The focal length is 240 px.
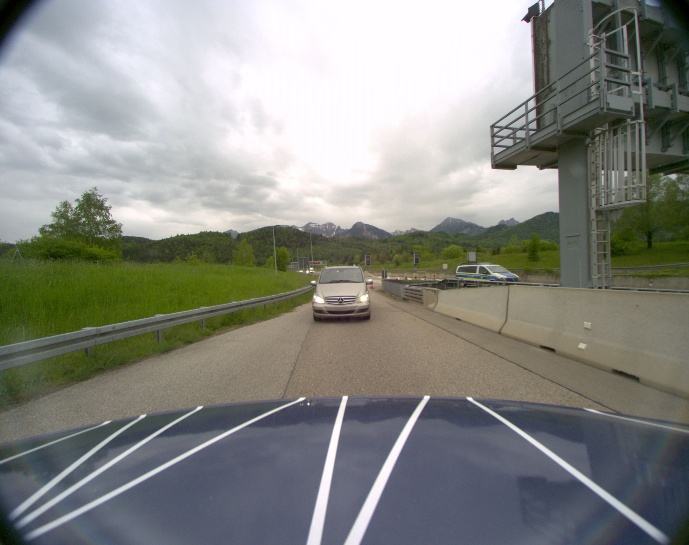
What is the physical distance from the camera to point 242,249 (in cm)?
5993

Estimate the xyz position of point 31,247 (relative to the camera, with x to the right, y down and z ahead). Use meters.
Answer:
(-18.64, -1.64, 14.36)

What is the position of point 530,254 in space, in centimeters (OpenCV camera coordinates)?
(3594, -397, 4720)

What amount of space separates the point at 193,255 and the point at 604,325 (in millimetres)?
42774

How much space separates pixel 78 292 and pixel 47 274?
3836 millimetres

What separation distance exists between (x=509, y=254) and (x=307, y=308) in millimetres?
61392

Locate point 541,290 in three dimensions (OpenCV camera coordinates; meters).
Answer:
(6.80, 0.52, 8.40)

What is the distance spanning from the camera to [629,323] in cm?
334

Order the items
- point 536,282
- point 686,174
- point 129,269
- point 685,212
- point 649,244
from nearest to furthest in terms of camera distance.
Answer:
point 686,174, point 129,269, point 536,282, point 685,212, point 649,244

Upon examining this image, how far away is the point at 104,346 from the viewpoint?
4.19 metres

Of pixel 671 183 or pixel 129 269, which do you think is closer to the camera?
pixel 129 269

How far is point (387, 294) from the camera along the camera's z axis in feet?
58.9

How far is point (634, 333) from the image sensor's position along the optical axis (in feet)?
10.7

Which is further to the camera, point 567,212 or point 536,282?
point 536,282

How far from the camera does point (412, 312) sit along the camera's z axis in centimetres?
995

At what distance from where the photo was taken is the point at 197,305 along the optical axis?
9316 millimetres

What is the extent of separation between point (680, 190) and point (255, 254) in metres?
71.7

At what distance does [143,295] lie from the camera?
8727mm

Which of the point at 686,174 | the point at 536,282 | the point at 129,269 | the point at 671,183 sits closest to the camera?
the point at 686,174

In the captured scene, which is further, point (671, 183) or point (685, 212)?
point (671, 183)

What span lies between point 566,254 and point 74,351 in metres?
10.9

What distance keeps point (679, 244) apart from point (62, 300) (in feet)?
203

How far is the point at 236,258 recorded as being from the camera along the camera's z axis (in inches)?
2375
